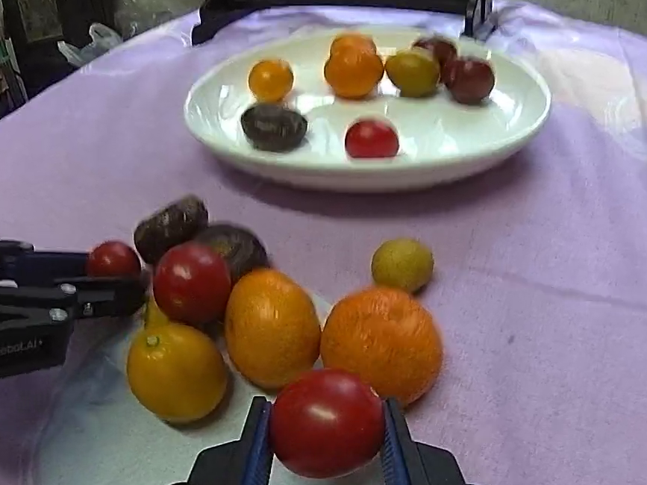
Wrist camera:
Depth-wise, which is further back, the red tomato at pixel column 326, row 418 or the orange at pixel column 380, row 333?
orange
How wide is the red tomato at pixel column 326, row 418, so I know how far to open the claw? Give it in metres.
0.027
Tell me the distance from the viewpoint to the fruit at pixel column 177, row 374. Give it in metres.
0.149
